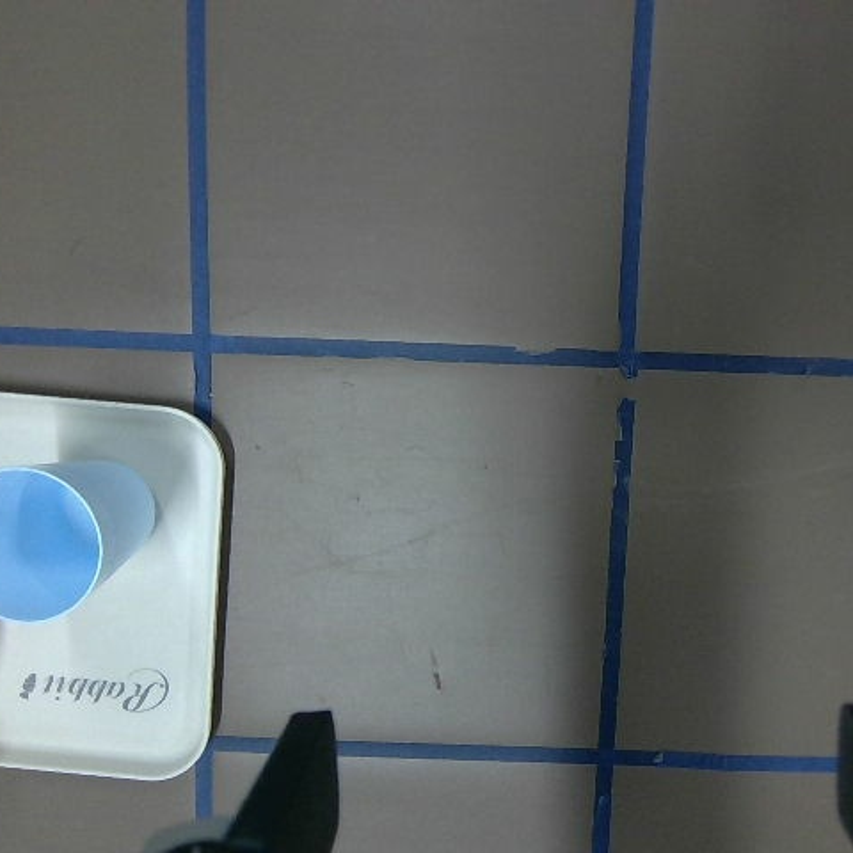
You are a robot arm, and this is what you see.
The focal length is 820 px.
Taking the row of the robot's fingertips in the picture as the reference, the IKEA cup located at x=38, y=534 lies above it.
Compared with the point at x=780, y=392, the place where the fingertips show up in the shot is lower.
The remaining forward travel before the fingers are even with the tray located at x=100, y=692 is 31.3cm.
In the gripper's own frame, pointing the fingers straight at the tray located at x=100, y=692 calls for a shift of 26.3cm left and 13.5cm down.
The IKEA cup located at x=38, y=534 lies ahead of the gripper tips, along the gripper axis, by 28.5cm.
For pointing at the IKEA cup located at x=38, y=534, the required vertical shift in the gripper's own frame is down.
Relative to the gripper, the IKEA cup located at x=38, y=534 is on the left.
